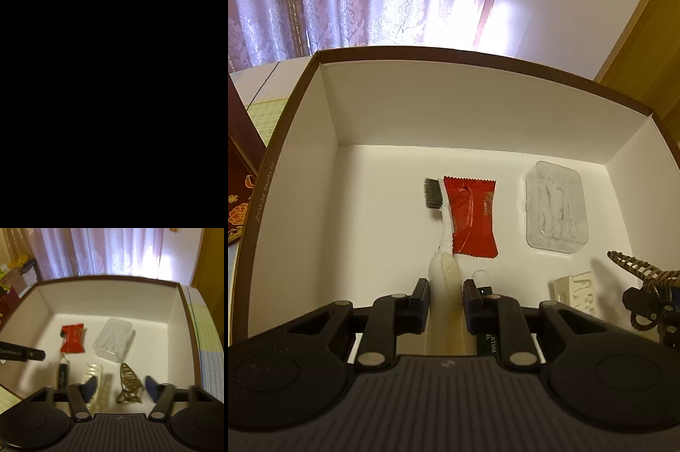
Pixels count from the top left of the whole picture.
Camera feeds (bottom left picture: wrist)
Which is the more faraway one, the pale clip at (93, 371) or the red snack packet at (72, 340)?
the red snack packet
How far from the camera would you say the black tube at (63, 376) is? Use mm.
234mm
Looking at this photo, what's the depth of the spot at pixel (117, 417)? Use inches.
2.1in
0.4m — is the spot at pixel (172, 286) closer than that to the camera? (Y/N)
Y
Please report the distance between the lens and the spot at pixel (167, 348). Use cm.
26.4cm
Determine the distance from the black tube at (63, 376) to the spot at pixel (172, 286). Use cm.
28.0cm
